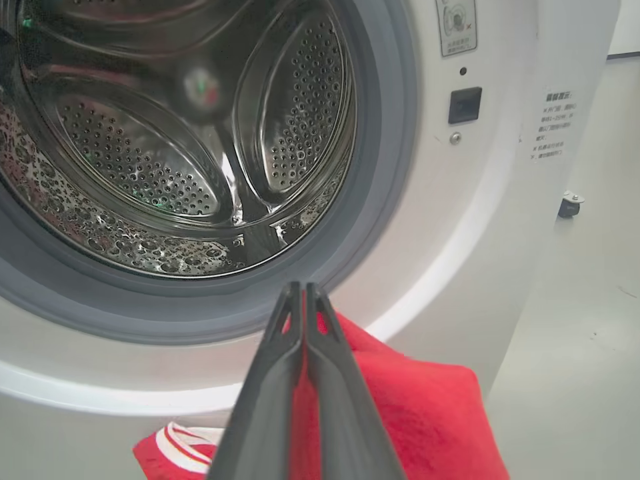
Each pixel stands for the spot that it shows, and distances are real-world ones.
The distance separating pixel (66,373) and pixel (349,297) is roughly 258 mm.
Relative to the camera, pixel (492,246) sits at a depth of 287 mm.
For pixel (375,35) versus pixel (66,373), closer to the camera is pixel (375,35).
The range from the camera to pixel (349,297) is 296 mm.
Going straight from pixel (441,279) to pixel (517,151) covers 117 mm.
